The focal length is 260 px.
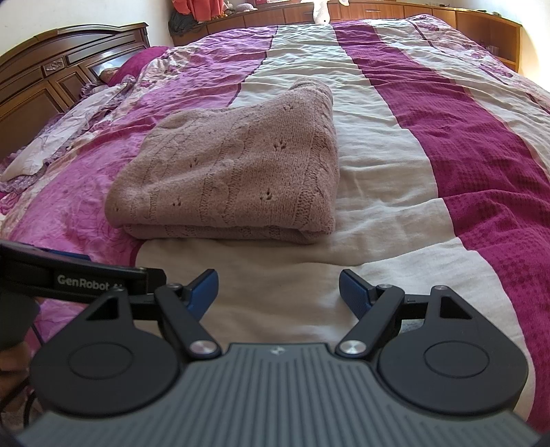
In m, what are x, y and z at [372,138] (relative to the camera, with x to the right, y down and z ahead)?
(0.107, -0.085, 0.272)

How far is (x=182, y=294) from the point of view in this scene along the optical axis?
0.09m

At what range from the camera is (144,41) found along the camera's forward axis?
1630 mm

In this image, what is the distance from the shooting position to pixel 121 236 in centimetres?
24.2

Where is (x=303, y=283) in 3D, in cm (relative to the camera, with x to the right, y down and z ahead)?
(1.7, 4.9, 17.0)

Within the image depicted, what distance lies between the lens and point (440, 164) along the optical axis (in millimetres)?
212

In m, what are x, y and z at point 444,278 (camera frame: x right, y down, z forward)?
(0.099, 0.040, 0.125)

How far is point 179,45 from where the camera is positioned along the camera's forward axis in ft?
6.91

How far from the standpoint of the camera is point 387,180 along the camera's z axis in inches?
8.56

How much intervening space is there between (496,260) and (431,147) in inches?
5.92

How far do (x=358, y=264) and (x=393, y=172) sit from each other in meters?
0.10

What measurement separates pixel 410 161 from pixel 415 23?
3.869ft

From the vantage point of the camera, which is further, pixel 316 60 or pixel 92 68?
pixel 92 68

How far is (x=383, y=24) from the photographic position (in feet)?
2.88

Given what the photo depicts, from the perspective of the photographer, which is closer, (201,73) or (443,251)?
(443,251)

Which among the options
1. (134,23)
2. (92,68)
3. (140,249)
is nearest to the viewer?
(140,249)

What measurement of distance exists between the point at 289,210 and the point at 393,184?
107mm

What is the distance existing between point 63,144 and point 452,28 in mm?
1754

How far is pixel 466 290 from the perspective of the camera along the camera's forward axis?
0.11 meters

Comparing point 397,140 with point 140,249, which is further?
point 397,140

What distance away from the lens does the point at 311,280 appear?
0.559 ft

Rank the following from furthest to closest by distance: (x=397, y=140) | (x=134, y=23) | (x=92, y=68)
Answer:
(x=134, y=23) → (x=92, y=68) → (x=397, y=140)

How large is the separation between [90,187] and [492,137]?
583 mm
